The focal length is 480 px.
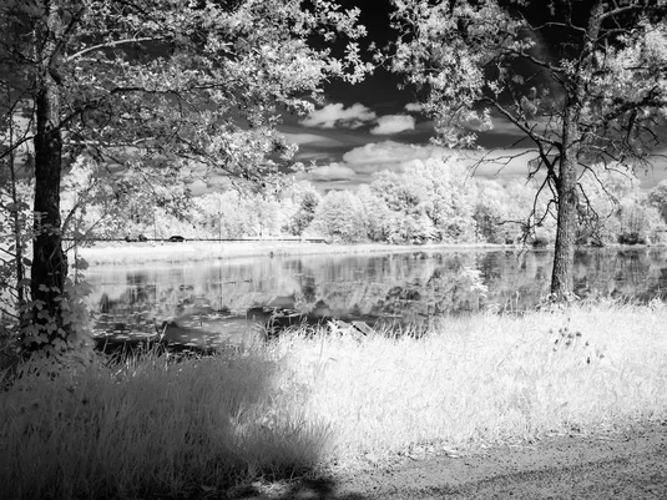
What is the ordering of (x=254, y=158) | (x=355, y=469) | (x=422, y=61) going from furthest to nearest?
(x=422, y=61), (x=254, y=158), (x=355, y=469)

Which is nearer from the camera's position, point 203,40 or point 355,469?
point 355,469

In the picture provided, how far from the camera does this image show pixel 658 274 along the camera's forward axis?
32601 millimetres

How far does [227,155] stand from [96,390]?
12.8 ft

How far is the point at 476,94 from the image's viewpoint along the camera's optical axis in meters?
12.0

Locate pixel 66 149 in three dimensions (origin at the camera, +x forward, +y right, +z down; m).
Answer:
(7.74, -4.29, -1.62)

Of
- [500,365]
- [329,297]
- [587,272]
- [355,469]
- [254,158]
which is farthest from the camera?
[587,272]

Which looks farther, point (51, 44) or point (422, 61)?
point (422, 61)

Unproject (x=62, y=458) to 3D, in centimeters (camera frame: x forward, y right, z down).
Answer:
(373, -209, 161)

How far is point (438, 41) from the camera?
461 inches

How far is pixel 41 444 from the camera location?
12.5 feet

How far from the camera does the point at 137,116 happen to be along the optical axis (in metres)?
7.54

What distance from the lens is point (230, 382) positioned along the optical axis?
5368mm

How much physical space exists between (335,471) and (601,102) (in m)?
11.1

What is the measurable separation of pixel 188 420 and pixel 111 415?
67cm

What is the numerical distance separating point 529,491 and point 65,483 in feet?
11.5

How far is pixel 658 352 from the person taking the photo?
7.36m

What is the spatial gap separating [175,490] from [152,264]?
4315 centimetres

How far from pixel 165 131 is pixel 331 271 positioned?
32501mm

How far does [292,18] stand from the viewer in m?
7.15

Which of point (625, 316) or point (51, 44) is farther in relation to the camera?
point (625, 316)

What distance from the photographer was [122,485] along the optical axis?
144 inches

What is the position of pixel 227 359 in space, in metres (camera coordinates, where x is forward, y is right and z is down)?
(6.31, -1.39, 1.44)
